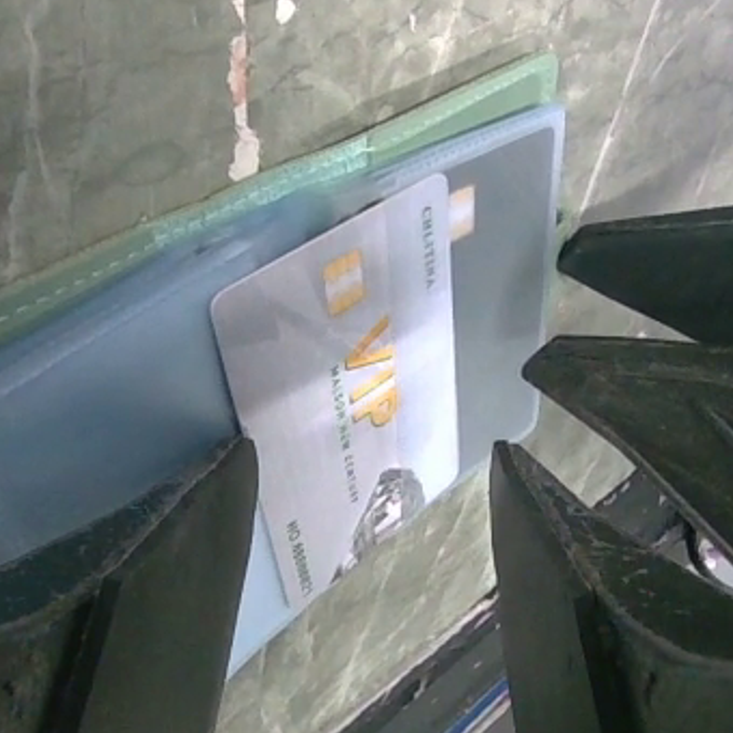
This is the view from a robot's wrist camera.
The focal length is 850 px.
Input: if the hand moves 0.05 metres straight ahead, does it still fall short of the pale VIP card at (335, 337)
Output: No.
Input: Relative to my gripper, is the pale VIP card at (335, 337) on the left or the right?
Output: left
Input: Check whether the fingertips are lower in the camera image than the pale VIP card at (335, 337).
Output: Yes.
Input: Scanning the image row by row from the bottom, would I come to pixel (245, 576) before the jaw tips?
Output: Yes.
